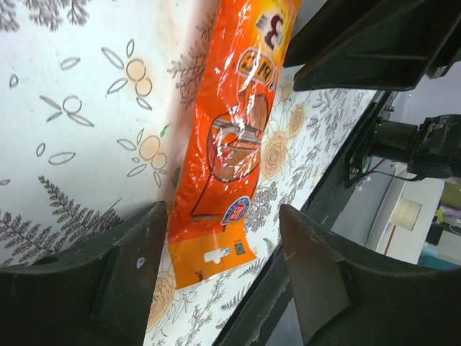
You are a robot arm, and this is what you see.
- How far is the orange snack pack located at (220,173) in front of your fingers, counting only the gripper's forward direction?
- Estimated 0.018 m.
